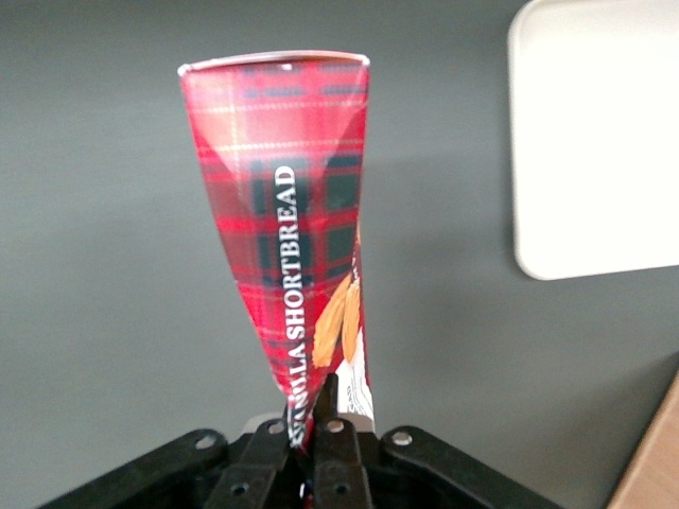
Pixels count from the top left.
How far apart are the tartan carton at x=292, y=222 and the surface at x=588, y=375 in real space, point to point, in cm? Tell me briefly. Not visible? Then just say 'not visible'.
As the crow flies, the tartan carton at x=292, y=222 to the surface at x=588, y=375 is 48.6 cm.
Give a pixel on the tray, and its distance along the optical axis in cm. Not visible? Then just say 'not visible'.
x=594, y=139, 40.0 cm
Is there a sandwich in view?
no
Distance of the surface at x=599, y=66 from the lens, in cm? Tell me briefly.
From the lens, the surface at x=599, y=66 is about 38.7 cm away.
